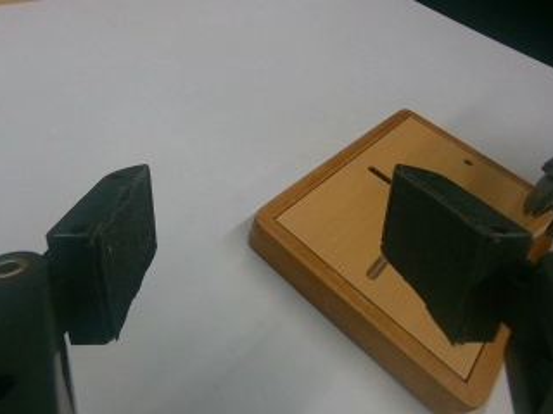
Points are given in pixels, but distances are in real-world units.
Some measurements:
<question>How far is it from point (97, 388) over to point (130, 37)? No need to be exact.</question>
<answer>Straight line: 27cm.</answer>
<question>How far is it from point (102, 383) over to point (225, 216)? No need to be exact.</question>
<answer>Straight line: 10cm.</answer>
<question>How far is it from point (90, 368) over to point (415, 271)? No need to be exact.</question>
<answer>Straight line: 12cm.</answer>
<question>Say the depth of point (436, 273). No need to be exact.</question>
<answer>Approximately 9cm.</answer>
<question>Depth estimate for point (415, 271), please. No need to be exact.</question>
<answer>Maybe 10cm.</answer>
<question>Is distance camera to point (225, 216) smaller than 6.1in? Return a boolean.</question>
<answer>False</answer>
